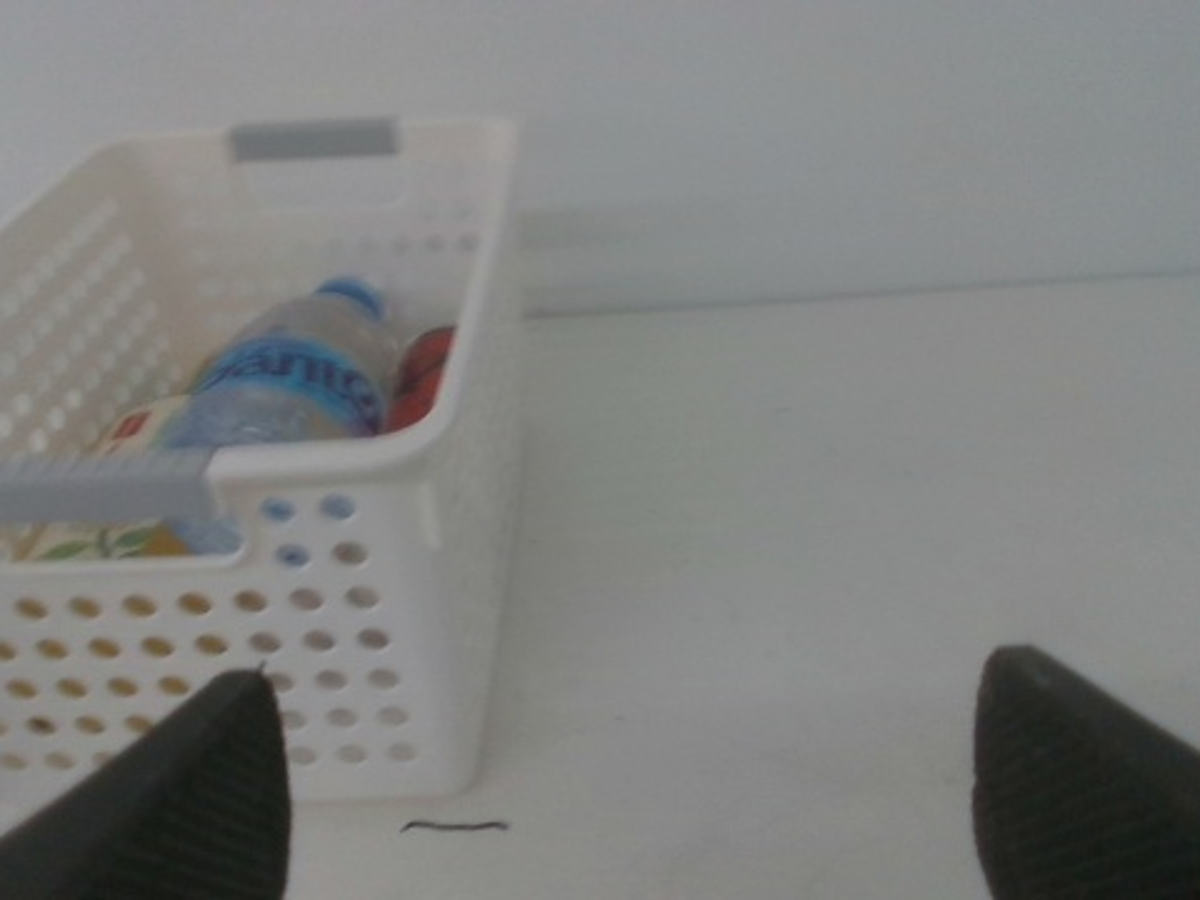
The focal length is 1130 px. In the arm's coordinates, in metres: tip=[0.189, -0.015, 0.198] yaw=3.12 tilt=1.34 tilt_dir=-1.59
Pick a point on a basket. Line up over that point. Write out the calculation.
Basket: pixel (423, 536)
Going straight down, the gripper lands: below the image
Error right in the image ≈ -0.048 m
Error up in the image ≈ 0.138 m
Image right, in the arm's axes = (cos(yaw), sin(yaw)) = (cos(3.12), sin(3.12)) = (-1.000, 0.022)
Image up, in the arm's axes = (-sin(yaw), cos(yaw)) = (-0.022, -1.000)
Move = error right · image right + error up · image up = -0.048 · (-1.000, 0.022) + 0.138 · (-0.022, -1.000) = (0.045, -0.139) m
Goal = tip + move = (0.189, -0.015) + (0.045, -0.139) = (0.234, -0.154) m
Distance to move = √(0.045² + (-0.139)²) = 0.146 m
Lined up before the move (within 0.02 m)? 0.146 ≥ 0.02, so no
